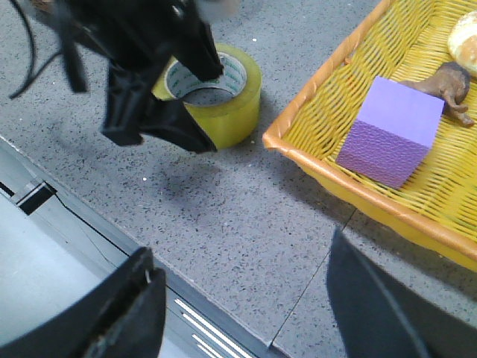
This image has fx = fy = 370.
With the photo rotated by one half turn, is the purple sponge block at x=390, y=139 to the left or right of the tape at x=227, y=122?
left
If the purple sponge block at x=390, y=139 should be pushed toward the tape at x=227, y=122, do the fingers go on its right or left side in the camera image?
right
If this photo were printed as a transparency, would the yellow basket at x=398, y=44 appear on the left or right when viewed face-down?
left
